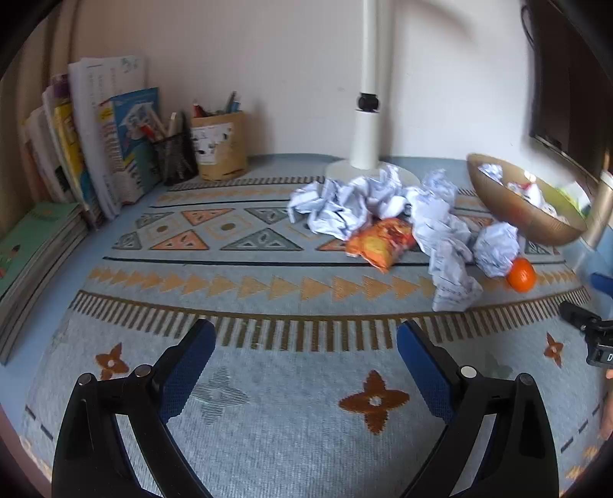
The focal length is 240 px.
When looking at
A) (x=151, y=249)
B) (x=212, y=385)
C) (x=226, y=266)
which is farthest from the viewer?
(x=151, y=249)

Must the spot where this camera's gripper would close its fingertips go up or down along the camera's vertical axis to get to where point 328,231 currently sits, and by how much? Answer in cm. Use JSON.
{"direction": "up", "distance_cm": 5.9}

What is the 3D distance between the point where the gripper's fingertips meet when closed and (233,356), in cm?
6.1

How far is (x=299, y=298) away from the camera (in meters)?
0.186

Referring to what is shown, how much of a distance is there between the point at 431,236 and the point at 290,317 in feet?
0.466

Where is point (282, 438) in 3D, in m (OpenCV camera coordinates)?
(-0.012, 0.104, 0.105)

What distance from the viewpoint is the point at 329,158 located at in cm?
43.4

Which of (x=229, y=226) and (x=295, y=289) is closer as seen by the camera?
(x=295, y=289)

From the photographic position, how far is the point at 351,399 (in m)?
0.123

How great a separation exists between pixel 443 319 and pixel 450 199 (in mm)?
190

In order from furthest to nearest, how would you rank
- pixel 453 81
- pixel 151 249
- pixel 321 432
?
pixel 453 81 → pixel 151 249 → pixel 321 432

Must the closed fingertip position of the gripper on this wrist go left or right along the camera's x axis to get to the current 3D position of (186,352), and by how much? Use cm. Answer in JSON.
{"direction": "left", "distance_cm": 4.5}

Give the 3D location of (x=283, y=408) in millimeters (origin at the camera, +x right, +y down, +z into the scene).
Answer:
(-12, 91, 120)

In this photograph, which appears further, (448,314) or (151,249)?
(151,249)

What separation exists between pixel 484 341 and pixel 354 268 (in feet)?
0.445

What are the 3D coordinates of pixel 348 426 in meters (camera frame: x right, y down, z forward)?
(0.026, 0.099, 0.109)

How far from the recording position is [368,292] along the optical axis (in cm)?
19.0

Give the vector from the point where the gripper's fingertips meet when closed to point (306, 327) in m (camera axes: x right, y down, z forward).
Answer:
(0.002, 0.017, 0.035)

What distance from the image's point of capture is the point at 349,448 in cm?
9.8

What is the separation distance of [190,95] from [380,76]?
37.0 cm

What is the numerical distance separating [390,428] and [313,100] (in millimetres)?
470

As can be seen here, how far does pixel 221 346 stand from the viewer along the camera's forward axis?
152 mm

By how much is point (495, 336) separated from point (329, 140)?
41.7cm

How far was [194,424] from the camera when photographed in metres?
0.106

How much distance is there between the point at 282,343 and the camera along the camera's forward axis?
0.511 feet

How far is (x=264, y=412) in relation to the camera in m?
0.118

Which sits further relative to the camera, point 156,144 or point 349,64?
point 156,144
